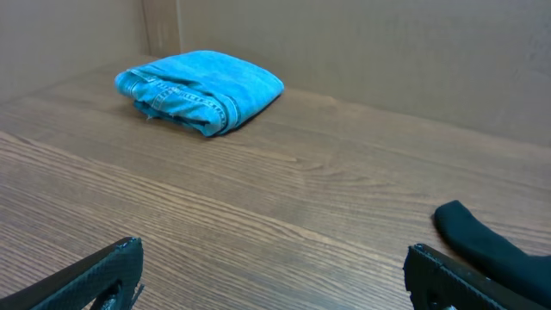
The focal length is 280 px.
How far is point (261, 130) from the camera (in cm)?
46.7
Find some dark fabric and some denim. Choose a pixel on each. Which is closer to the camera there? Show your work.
Dark fabric: at (519, 270), depth ≈ 27.2 cm
Denim: at (201, 89), depth ≈ 42.5 cm
Comparison: 27.2 < 42.5
Closer: dark fabric
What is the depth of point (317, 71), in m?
0.59
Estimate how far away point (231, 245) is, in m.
0.28
